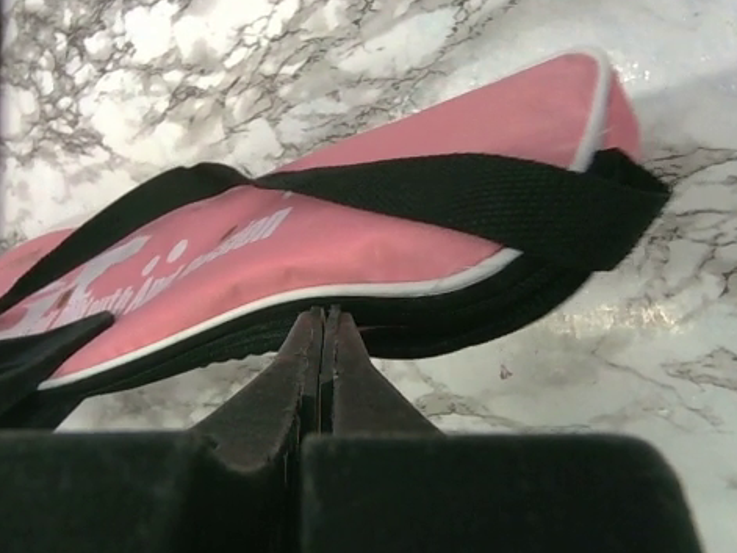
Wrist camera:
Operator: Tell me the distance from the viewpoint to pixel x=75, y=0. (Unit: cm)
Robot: 48.1
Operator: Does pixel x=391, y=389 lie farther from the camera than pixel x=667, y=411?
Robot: no
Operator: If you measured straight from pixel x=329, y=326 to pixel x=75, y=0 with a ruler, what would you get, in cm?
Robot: 48.0
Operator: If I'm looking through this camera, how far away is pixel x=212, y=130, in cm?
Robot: 42.4
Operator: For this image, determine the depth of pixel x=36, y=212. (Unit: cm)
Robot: 59.5
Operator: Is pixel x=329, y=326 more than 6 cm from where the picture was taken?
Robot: yes
